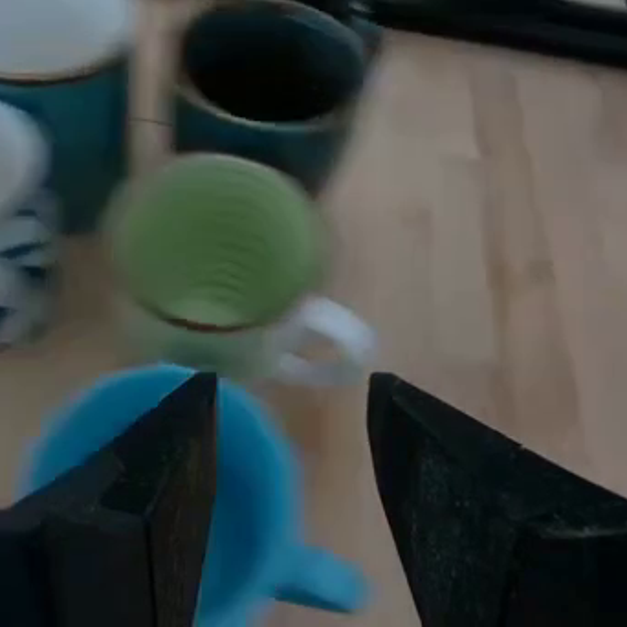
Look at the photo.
1. Quick one: depth of the handle at [325, 318]? Round it. Say it as you would aloud.
Nine inches
2. How close are the fingertips to the green mug at [215, 226], distance-wise? Round it. Say it as you would aloud.
Seven inches
3. For the fingers to point straight at the blue mug at [264, 569], how much horizontal and vertical travel is needed? Round it. Say it as you would aloud.
Left zero inches and down three inches
